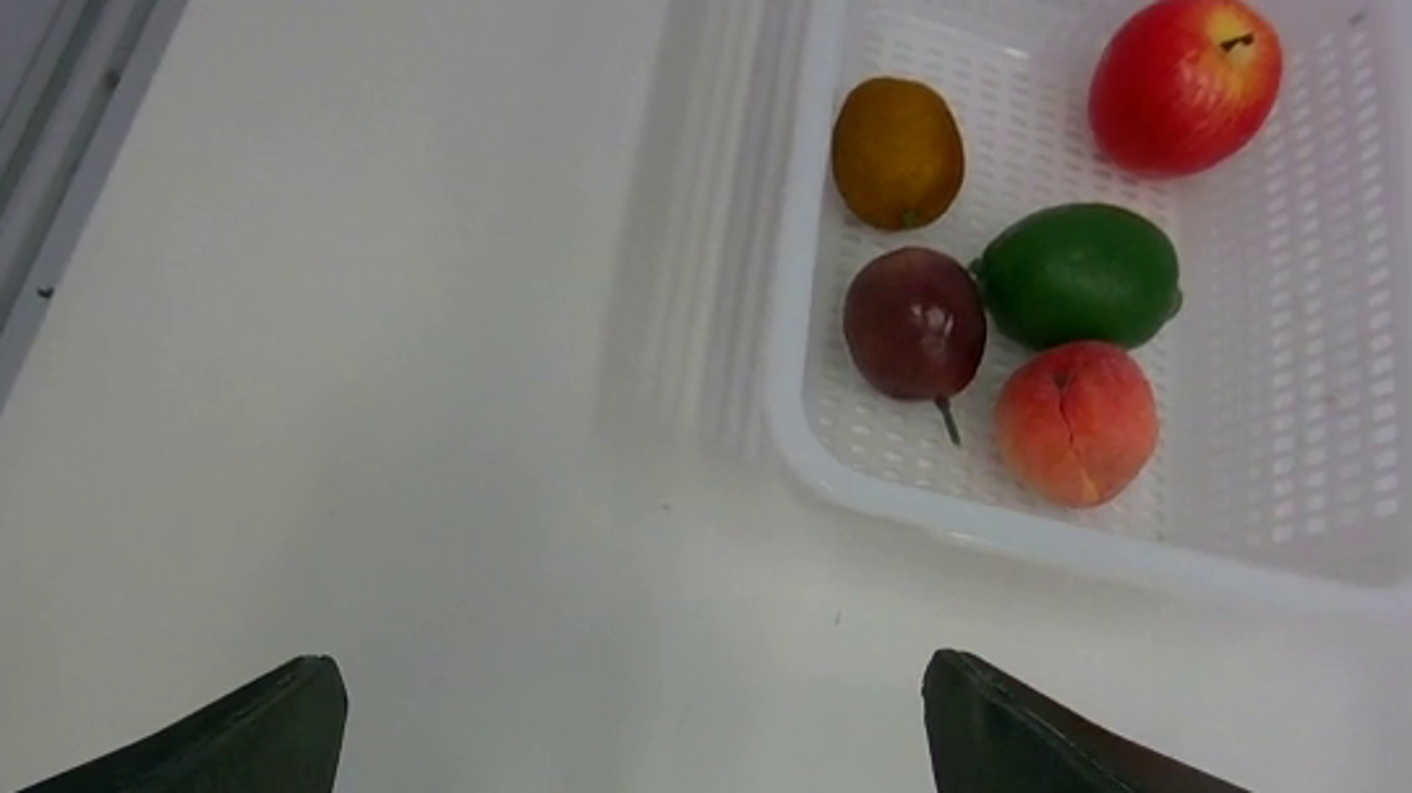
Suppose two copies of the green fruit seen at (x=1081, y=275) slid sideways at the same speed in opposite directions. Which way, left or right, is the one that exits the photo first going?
right

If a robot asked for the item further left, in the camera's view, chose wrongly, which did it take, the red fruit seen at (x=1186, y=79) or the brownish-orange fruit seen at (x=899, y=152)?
the red fruit

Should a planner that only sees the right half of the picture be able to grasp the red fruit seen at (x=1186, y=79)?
yes

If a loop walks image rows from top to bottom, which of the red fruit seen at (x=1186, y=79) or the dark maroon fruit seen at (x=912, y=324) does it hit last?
the dark maroon fruit

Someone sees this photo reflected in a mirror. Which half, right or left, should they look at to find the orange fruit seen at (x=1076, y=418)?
left

